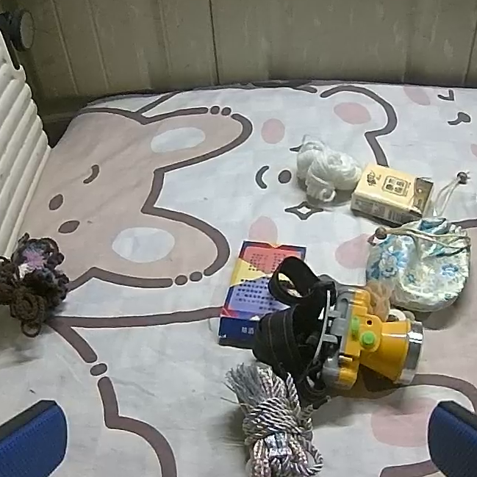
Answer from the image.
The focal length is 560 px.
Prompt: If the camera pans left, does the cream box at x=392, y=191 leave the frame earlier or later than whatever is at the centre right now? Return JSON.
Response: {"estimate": "earlier"}

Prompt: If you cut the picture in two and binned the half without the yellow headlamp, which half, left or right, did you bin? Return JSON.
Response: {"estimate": "left"}

